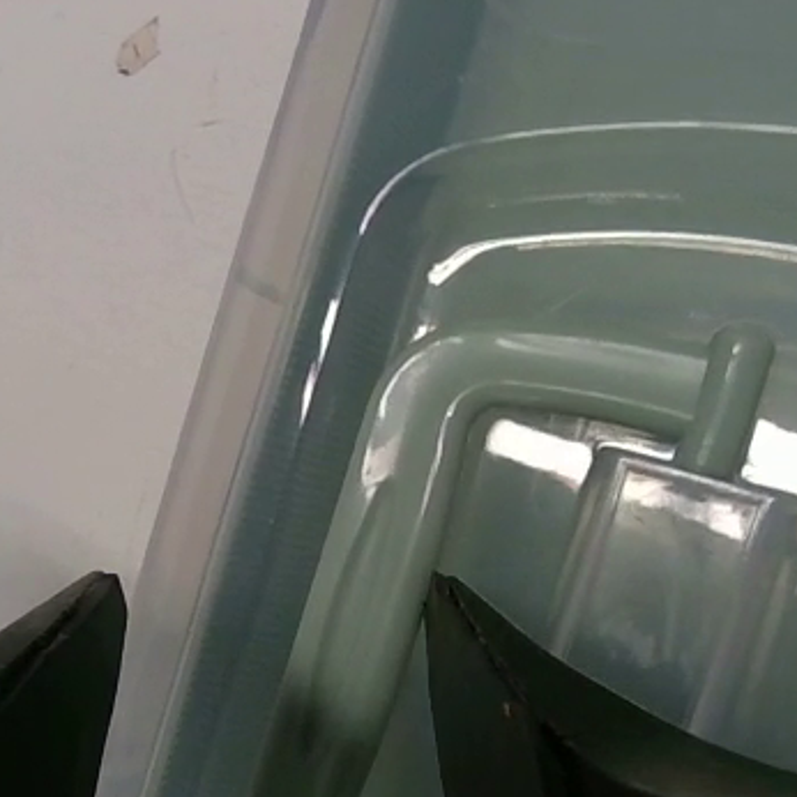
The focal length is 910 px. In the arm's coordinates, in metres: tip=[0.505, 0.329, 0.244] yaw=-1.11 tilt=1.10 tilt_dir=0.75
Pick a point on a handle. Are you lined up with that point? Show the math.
Handle: at (381, 623)
Where the gripper would land if it went straight down: (314, 599)
Error right in the picture ≈ 0.014 m
Error up in the picture ≈ -0.004 m
Picture right, in the arm's axes = (cos(yaw), sin(yaw)) = (cos(-1.11), sin(-1.11)) = (0.445, -0.896)
Picture up, in the arm's axes = (-sin(yaw), cos(yaw)) = (0.896, 0.445)
Move = error right · picture right + error up · picture up = 0.014 · (0.445, -0.896) + (-0.004) · (0.896, 0.445) = (0.003, -0.014) m
Goal = tip + move = (0.505, 0.329) + (0.003, -0.014) = (0.508, 0.315) m
Length of the move = √(0.003² + (-0.014)²) = 0.014 m
Lined up (within 0.02 m)? 0.014 < 0.02, so yes
